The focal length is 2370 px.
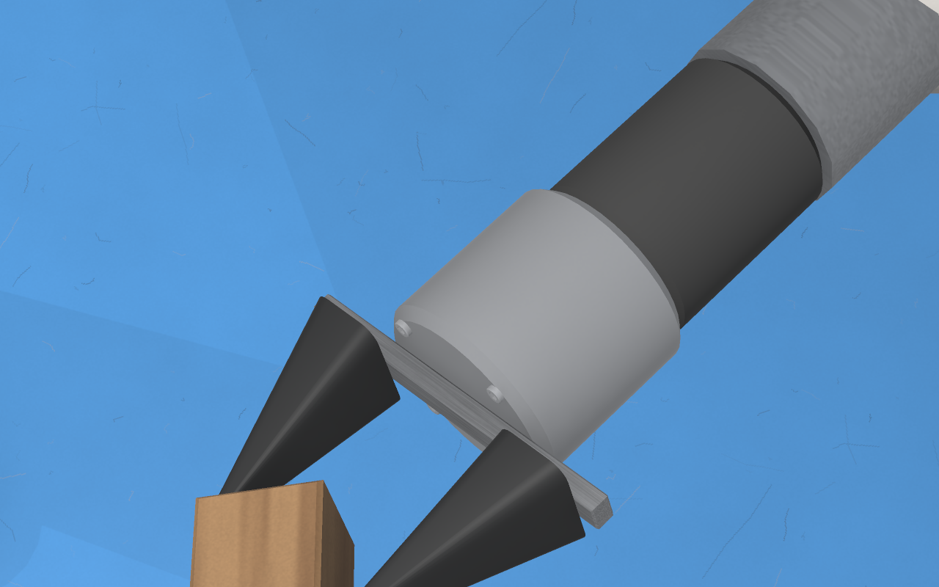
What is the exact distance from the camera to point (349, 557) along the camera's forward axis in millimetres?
596

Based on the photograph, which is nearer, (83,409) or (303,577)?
(303,577)

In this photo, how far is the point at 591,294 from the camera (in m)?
0.589

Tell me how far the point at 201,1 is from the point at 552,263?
0.803 feet

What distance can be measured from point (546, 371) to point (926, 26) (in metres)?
0.145

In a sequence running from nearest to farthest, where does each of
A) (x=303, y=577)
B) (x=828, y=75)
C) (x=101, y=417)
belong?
(x=303, y=577)
(x=828, y=75)
(x=101, y=417)

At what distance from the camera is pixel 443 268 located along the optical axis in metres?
0.606

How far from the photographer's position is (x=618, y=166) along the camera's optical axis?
1.998ft

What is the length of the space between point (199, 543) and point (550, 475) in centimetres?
8.7

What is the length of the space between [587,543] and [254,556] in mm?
173

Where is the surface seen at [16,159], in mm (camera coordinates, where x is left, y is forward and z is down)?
(147, 768, -43)

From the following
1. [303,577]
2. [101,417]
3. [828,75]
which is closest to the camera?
[303,577]

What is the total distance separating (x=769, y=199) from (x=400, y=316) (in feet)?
0.331

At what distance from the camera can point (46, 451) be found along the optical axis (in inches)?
28.73

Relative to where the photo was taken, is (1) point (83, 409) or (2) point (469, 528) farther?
(1) point (83, 409)

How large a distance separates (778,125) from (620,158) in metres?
0.042

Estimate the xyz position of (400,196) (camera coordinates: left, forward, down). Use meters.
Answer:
(0.022, 0.762, -0.031)

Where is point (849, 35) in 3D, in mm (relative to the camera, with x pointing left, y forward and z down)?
(-100, 624, -68)

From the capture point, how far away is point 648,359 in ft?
1.975

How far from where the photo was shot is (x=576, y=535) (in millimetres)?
585

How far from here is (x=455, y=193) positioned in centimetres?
76.3

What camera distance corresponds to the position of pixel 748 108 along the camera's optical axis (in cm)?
61.4
